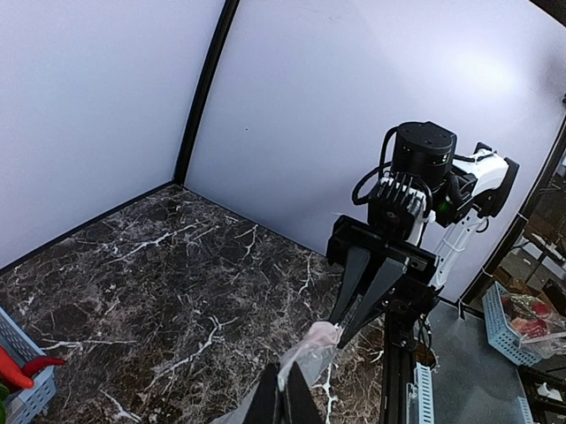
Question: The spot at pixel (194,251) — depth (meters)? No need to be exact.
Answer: 0.67m

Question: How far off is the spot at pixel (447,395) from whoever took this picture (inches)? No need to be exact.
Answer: 20in

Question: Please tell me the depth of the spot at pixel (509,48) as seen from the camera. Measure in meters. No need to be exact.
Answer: 0.55m

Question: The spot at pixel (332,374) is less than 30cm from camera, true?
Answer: no

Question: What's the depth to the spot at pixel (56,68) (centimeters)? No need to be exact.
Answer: 38cm

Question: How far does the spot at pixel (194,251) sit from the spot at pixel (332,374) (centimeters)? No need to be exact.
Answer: 39cm

